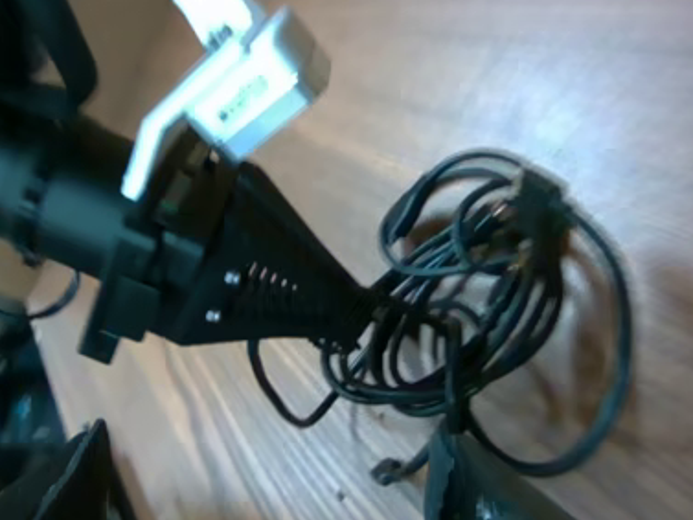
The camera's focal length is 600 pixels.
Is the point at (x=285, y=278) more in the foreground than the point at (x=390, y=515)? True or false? True
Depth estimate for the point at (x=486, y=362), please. Around 10.5 in
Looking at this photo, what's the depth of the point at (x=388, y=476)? Around 13.3 in
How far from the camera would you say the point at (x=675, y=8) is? Around 12.1 in
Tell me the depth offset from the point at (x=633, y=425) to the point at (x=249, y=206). Around -1.9 in
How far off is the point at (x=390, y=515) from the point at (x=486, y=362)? Around 4.7 in
